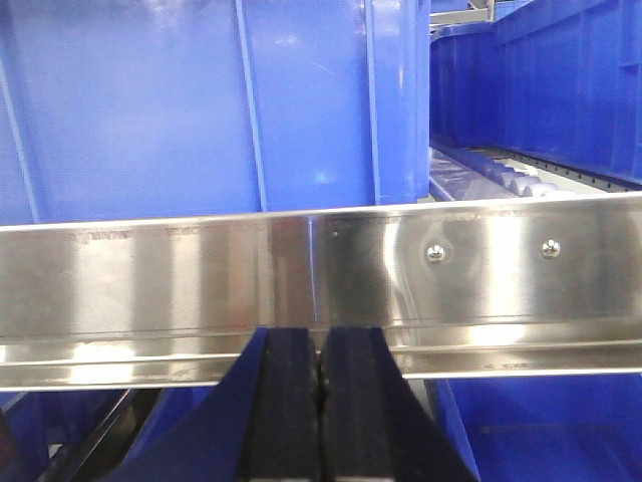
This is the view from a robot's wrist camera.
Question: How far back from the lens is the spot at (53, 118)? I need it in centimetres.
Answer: 27.8 centimetres

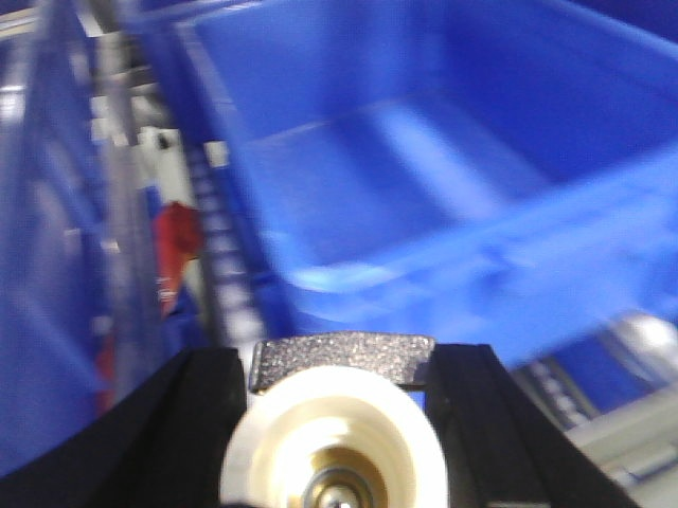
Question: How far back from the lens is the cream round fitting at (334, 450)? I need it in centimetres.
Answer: 10.2 centimetres

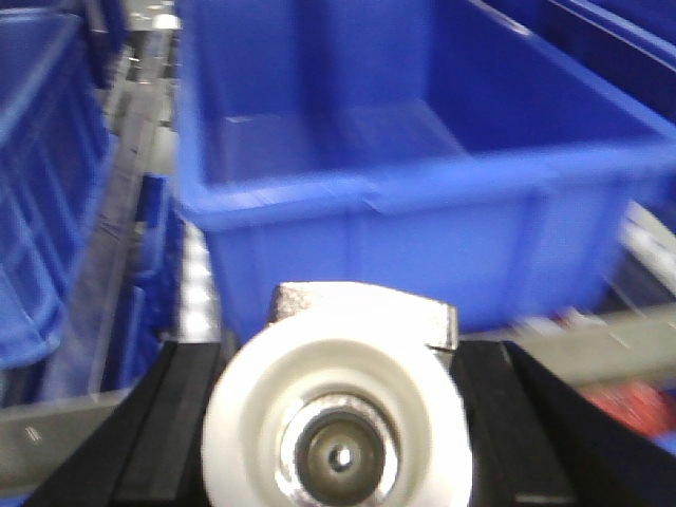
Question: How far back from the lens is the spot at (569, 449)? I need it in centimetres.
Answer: 7.9 centimetres

